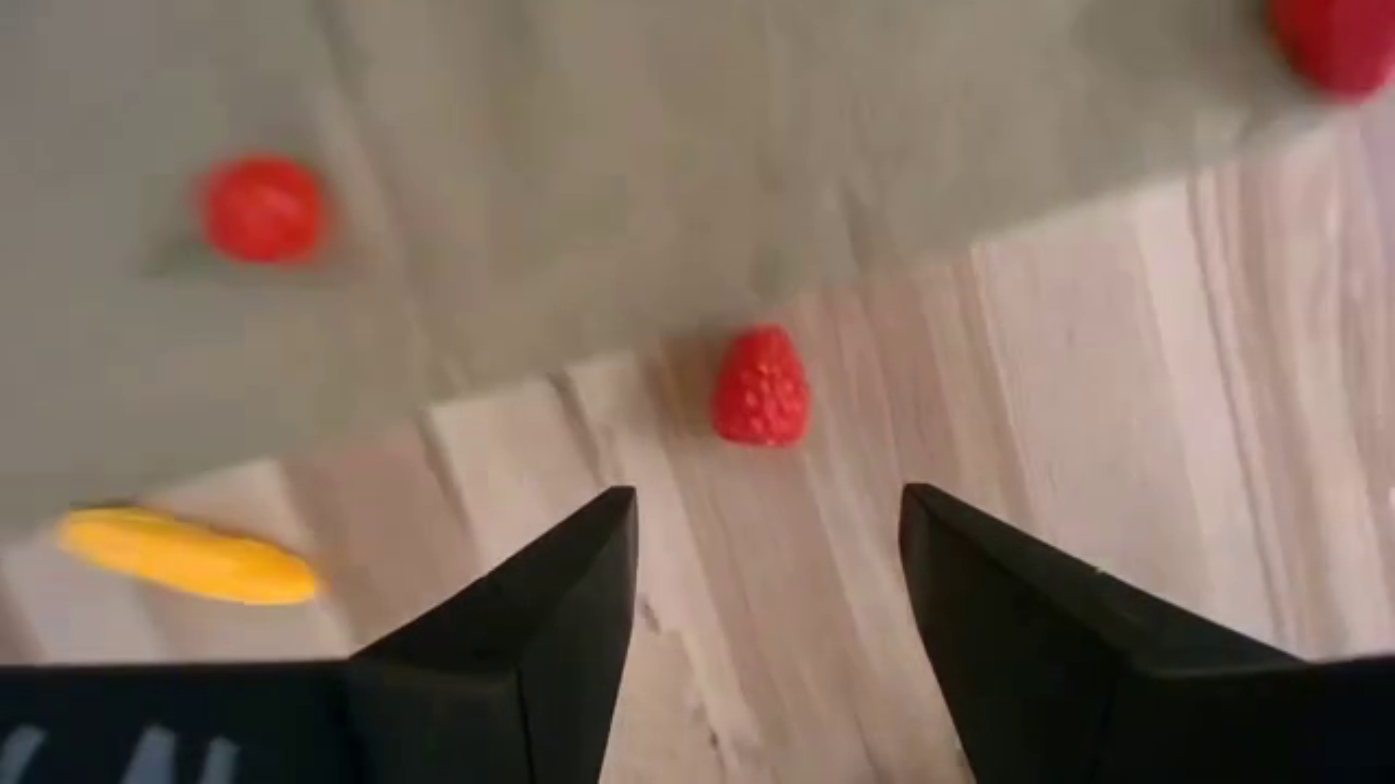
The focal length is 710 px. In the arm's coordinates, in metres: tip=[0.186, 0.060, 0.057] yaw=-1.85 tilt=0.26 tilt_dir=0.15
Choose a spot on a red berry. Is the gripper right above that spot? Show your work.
Red berry: pixel (763, 388)
Spot straight below the gripper: (779, 445)
Error right in the image ≈ -0.004 m
Error up in the image ≈ 0.013 m
Image right, in the arm's axes = (cos(yaw), sin(yaw)) = (cos(-1.85), sin(-1.85)) = (-0.276, -0.961)
Image up, in the arm's axes = (-sin(yaw), cos(yaw)) = (0.961, -0.276)
Move = error right × image right + error up × image up = -0.004 × (-0.276, -0.961) + 0.013 × (0.961, -0.276) = (0.014, 0.000) m
Goal = tip + move = (0.186, 0.060) + (0.014, 0.000) = (0.200, 0.060) m
Distance to move = √(0.014² + 0.000²) = 0.014 m
Lined up (within 0.02 m)? 0.014 < 0.02, so yes
